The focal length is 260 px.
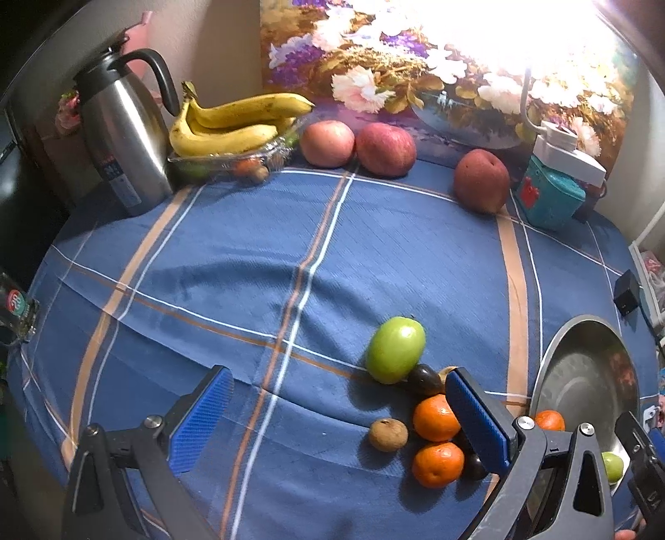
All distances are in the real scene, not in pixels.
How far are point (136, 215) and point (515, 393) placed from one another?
0.53m

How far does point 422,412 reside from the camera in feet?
0.51

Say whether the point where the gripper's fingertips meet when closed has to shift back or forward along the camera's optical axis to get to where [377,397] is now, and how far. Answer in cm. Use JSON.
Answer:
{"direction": "forward", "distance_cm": 5.2}

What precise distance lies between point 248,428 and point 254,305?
10.8cm

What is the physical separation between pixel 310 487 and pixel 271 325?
0.14 metres

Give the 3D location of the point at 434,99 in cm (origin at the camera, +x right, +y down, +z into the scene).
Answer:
(13.5, -26.4, 25.6)

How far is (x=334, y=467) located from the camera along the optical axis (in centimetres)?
15.6

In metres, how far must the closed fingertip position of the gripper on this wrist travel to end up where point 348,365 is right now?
0.07

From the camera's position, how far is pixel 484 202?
257 millimetres

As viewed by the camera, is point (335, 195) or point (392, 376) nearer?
point (392, 376)

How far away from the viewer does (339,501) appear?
0.467ft

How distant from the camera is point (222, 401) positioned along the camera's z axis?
0.10 m

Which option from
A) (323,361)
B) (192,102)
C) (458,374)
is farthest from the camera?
(192,102)

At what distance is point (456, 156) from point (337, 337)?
318 mm

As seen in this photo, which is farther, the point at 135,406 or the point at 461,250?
the point at 461,250

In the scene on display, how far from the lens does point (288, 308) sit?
21.9 cm

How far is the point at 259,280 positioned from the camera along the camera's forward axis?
23.2 cm

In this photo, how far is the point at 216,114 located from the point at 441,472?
45.7cm

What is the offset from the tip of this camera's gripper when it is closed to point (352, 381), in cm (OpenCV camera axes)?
(1.3, 3.4, 5.9)

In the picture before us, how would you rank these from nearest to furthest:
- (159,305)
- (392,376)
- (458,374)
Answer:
1. (458,374)
2. (392,376)
3. (159,305)

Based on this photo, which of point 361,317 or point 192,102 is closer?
point 361,317

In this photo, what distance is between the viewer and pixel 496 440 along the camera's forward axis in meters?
0.06

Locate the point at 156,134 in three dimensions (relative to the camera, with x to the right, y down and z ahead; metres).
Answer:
(-0.264, -0.231, 0.248)

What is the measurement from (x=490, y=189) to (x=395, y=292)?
0.18m

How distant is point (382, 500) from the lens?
14.1cm

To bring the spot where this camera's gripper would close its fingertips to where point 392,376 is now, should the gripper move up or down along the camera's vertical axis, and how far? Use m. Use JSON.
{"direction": "down", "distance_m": 0.024}

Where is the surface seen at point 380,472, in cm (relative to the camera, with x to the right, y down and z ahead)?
(3.2, 13.4, 15.3)
